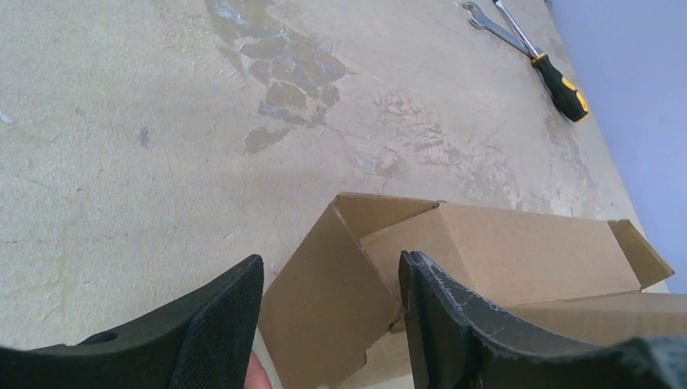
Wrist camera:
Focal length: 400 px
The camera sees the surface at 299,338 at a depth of 17 cm.
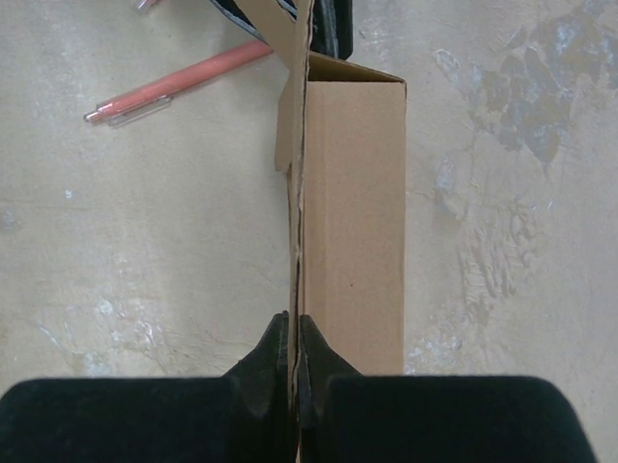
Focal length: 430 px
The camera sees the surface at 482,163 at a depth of 31 cm.
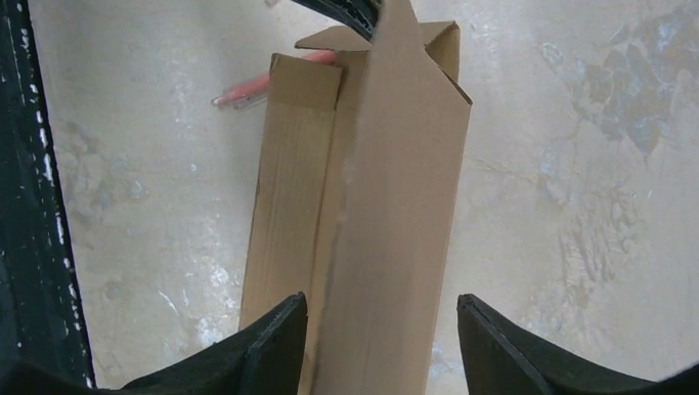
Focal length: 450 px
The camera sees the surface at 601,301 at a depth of 32 cm.
